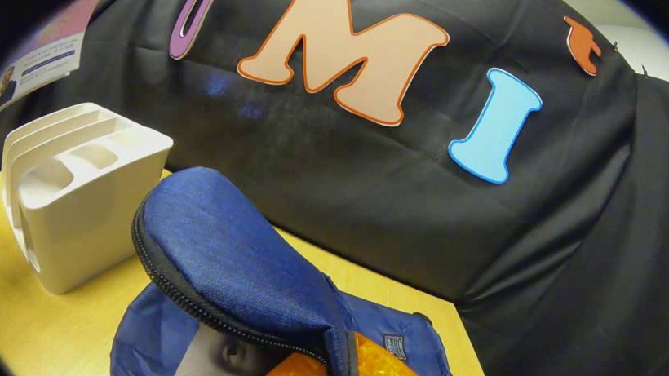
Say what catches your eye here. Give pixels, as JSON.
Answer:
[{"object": "earlier-placed book", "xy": [217, 364]}, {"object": "table", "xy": [38, 331]}, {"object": "bookshelf", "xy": [86, 192]}]

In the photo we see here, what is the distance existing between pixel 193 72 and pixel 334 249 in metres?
0.613

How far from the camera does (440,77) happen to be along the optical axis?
0.473m

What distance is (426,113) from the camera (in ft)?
1.640

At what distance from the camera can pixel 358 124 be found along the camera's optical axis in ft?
1.699

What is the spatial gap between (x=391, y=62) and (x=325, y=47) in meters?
0.133

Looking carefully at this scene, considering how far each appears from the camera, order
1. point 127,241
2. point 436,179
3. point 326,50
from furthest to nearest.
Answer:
point 436,179
point 326,50
point 127,241

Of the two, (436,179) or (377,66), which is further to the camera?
(436,179)

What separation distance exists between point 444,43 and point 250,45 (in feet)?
1.335

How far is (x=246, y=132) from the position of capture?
552 mm

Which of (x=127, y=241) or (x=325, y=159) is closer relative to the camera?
(x=127, y=241)

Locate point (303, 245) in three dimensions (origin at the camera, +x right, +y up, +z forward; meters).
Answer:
(-0.072, -0.144, 0.572)

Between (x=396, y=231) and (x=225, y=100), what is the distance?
520mm

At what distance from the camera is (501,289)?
0.585 metres

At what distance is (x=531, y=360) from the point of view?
45.3cm

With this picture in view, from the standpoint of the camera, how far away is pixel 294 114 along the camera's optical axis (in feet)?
1.731

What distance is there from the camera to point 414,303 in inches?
21.13

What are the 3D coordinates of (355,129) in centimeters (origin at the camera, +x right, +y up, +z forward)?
(4.1, 13.7, 52.2)
